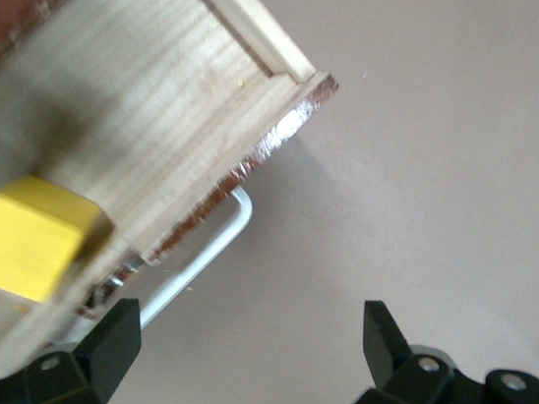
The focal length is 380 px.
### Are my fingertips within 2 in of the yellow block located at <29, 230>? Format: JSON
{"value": false}

